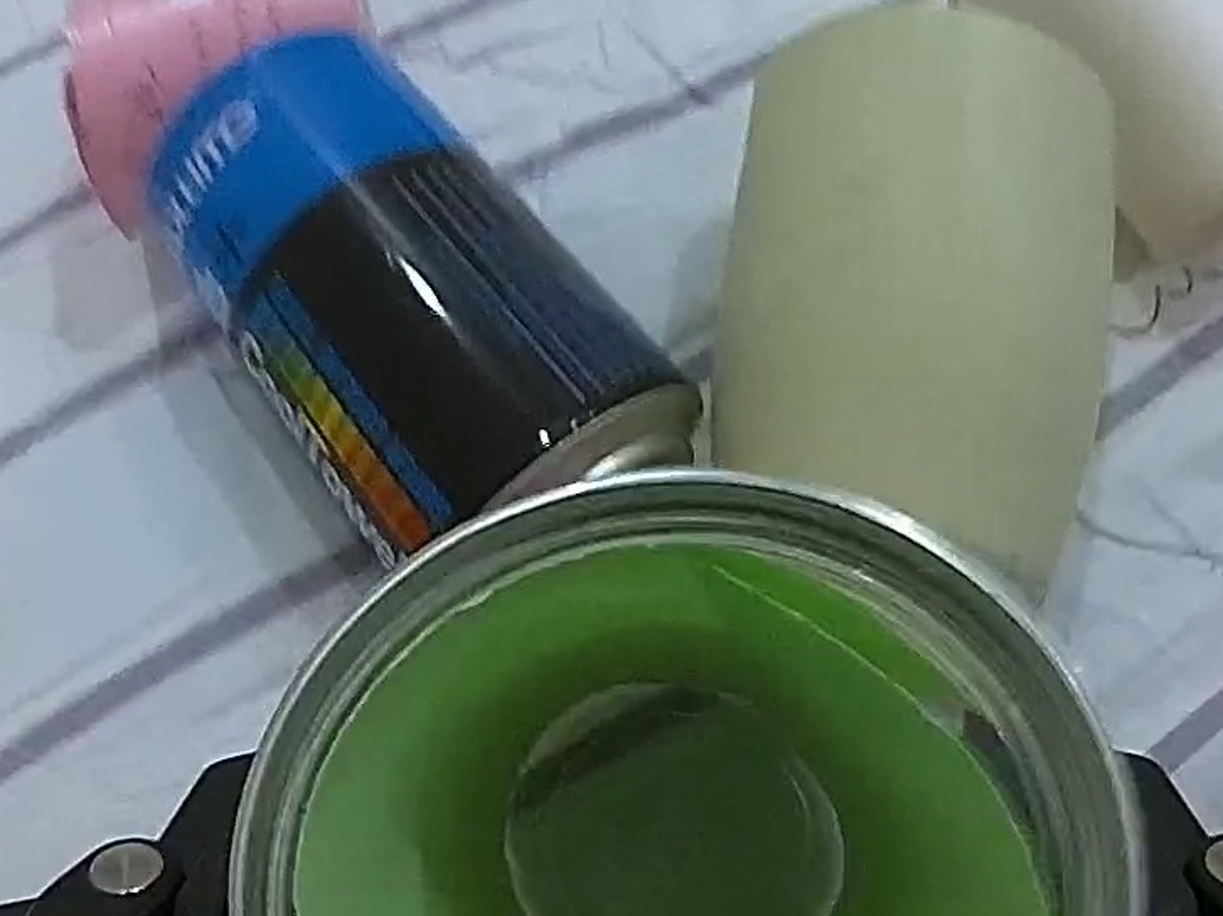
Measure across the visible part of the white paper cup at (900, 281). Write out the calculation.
Real size ≈ 6.8 cm
Edges: (729, 254), (1108, 315)
Apparent size = √((1108 − 729)² + (315 − 254)²) = 384 px
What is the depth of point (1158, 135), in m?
0.21
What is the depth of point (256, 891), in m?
0.07
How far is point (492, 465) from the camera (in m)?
0.15
